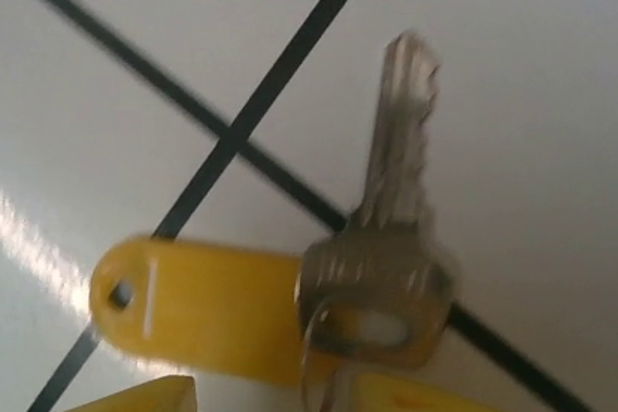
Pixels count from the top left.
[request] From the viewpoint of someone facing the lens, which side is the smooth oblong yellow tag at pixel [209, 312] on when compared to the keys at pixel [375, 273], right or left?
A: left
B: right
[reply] B
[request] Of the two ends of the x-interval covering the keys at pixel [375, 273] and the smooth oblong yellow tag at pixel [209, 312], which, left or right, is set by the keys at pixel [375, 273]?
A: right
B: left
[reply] A
